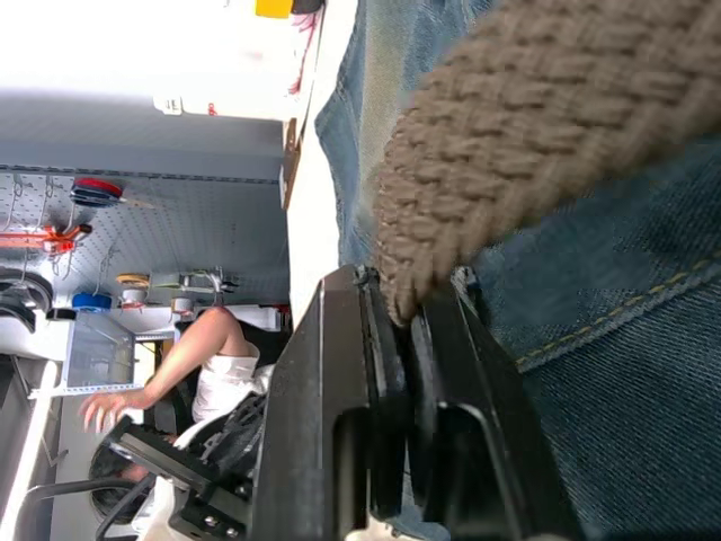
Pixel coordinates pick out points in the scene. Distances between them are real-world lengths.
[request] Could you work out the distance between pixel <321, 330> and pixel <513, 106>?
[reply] Just about 4.2 cm.
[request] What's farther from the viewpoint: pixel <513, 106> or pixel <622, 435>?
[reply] Farther: pixel <622, 435>
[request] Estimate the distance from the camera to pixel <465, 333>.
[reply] Estimated at 6.6 cm.
